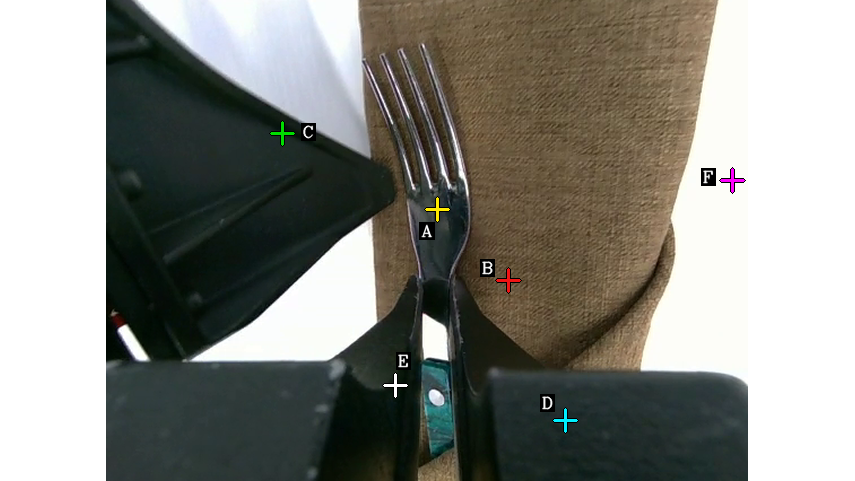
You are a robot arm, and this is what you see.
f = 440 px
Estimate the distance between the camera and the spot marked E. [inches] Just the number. 2.6
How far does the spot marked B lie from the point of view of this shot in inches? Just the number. 5.7
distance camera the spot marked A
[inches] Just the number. 5.7
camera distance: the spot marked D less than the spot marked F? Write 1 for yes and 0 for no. 1
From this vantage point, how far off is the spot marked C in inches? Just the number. 4.7
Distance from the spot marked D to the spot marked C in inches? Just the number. 4.3
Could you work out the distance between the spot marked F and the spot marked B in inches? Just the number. 3.1
